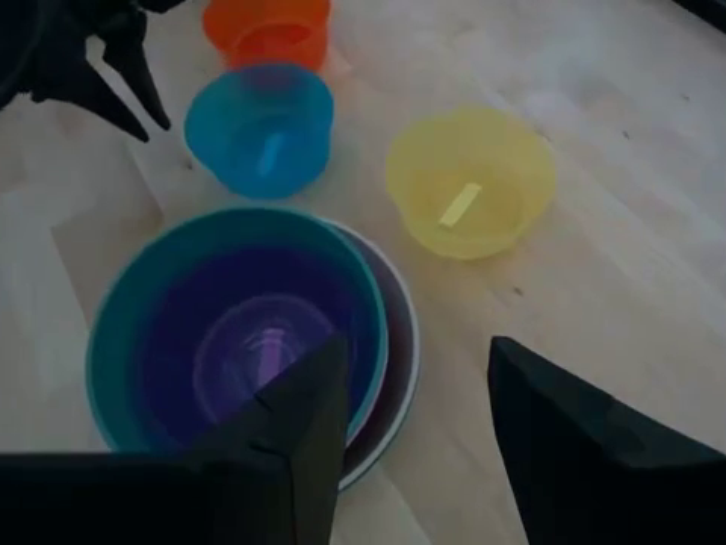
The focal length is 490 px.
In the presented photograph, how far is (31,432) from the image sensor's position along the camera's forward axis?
33.3 centimetres

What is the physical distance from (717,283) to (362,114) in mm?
307

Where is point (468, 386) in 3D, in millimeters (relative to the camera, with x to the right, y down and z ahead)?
(69, 75, 323)

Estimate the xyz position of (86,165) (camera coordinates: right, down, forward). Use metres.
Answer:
(-0.248, -0.096, 0.440)

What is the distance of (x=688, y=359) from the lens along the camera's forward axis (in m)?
0.320

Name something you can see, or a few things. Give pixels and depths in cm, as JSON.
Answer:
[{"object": "teal bowl", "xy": [126, 341], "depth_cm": 26.1}, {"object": "purple bowl", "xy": [256, 341], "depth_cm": 30.2}]

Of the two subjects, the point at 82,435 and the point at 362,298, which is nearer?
the point at 362,298

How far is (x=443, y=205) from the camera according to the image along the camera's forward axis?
15.14 inches

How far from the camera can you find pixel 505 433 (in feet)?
0.303

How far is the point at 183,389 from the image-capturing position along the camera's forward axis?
28.1cm

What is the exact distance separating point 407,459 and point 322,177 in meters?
0.230

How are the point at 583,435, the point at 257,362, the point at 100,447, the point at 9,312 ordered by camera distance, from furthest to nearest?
1. the point at 9,312
2. the point at 100,447
3. the point at 257,362
4. the point at 583,435

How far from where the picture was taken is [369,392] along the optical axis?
233 millimetres

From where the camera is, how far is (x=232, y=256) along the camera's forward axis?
0.953 feet

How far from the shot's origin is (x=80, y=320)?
1.211ft

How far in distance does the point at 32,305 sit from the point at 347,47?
1.176ft

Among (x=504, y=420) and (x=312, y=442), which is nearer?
(x=312, y=442)

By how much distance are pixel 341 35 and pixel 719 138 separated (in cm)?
35.0
